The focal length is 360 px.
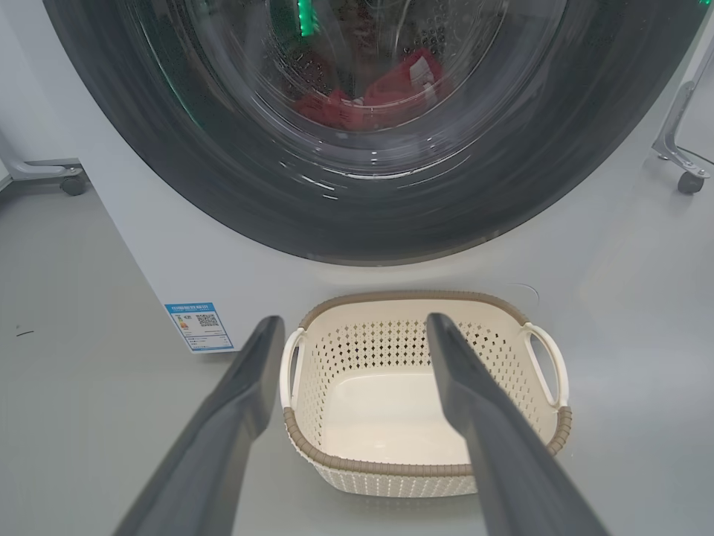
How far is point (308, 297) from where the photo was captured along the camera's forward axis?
1.568 ft

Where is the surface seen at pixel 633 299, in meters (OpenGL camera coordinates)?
(0.512, -0.059, -0.665)

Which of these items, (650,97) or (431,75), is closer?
(650,97)

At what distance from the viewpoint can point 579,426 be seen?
0.48m

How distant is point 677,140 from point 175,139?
132.7 cm

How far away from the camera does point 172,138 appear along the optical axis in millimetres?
307

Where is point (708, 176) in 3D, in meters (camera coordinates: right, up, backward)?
(0.911, 0.238, -0.928)

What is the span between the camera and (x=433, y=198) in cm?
35.3

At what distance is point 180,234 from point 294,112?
0.18 meters

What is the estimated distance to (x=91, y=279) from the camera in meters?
0.73

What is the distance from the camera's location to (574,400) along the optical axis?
50.7 cm

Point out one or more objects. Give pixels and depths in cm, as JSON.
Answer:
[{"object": "basket", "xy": [395, 297], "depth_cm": 47.5}]

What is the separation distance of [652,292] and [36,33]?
0.94 meters

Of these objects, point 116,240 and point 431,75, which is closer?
point 431,75

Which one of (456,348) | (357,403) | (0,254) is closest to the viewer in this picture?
(456,348)

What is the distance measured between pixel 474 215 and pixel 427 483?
0.833 ft

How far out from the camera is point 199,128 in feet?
1.03

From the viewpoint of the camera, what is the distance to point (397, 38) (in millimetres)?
392
